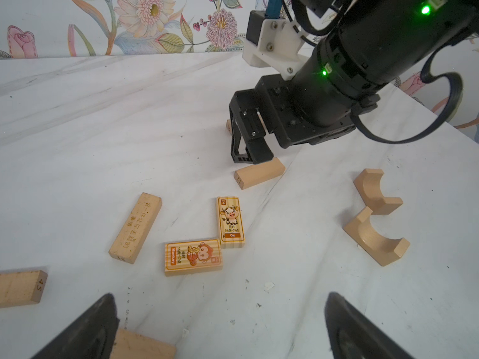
**Question:** Left or right: which way must the jaws travel to line up with the printed Monkey block at (189, 256)?
**Answer:** left

**Question:** Estimate how far from the lens the printed Monkey block at (189, 256) is.
**Answer:** 22.6 centimeters

